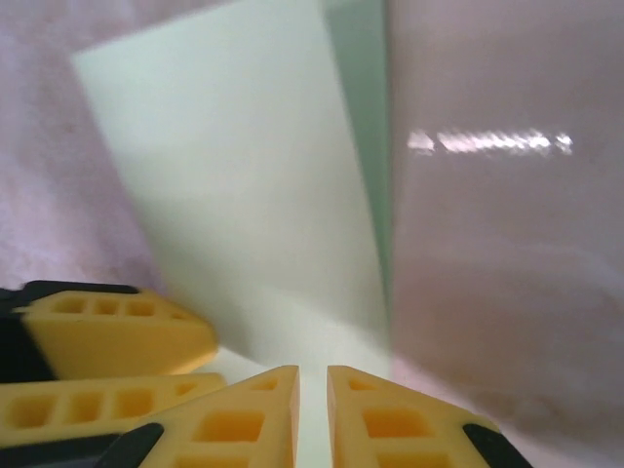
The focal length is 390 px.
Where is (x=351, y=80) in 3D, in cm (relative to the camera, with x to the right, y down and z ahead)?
(0.9, -3.6, 8.6)

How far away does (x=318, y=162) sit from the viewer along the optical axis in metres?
0.097

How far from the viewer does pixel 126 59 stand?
0.133m

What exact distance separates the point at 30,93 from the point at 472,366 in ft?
0.735

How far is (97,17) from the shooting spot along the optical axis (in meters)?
0.136

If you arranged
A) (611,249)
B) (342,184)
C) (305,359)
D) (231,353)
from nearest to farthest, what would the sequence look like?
1. (611,249)
2. (342,184)
3. (305,359)
4. (231,353)

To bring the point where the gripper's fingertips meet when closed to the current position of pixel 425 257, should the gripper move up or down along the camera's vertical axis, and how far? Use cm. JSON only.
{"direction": "up", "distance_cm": 3.1}

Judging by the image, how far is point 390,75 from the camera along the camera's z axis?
0.081 m

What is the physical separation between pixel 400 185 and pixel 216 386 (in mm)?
87

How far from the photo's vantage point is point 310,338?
11.7cm

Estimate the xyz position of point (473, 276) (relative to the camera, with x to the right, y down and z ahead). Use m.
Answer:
(0.035, 0.008, 0.082)

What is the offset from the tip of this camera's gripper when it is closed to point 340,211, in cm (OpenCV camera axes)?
(0.7, -4.2, 0.4)

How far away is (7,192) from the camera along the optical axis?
9.79 inches

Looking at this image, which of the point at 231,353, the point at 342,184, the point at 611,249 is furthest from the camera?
the point at 231,353

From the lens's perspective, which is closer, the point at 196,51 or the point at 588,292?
the point at 588,292

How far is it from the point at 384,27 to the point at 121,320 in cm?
11.7

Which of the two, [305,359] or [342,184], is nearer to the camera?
[342,184]

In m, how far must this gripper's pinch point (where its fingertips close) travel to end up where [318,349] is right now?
0.023

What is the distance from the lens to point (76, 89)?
15.8cm

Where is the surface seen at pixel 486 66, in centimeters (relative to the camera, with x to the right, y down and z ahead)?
(3.2, -3.2, 7.0)

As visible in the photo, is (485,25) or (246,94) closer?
(485,25)

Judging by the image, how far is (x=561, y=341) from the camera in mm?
75

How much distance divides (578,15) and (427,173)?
0.035 metres

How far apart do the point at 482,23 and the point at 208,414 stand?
86mm

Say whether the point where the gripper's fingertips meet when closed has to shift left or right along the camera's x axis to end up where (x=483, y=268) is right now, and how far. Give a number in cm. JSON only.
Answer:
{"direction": "right", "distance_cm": 3.5}

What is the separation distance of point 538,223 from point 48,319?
0.134 meters

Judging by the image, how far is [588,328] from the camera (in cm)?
7.2
